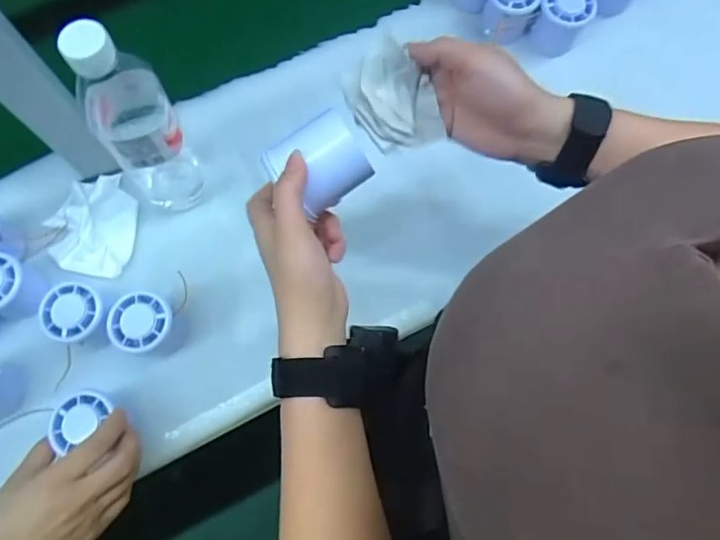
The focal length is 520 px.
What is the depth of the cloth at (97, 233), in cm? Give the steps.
Endpoints: (103, 175), (103, 278)
Actual span: about 10.6 cm
Span in the image = 278 - 175 = 103 px
Depth = focal length * actual span / span in the image = 520 * 10.6 / 103 = 53.5 cm
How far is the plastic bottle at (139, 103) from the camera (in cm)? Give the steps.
Endpoints: (79, 18), (180, 211)
Actual span: about 18.6 cm
Span in the image = sqrt((180 - 79)^2 + (211 - 18)^2) = 218 px
Depth = focal length * actual span / span in the image = 520 * 18.6 / 218 = 44.4 cm
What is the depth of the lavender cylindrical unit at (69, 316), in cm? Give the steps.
Endpoints: (38, 312), (106, 312)
Actual span: about 6.4 cm
Span in the image = 106 - 38 = 68 px
Depth = focal length * actual span / span in the image = 520 * 6.4 / 68 = 48.9 cm
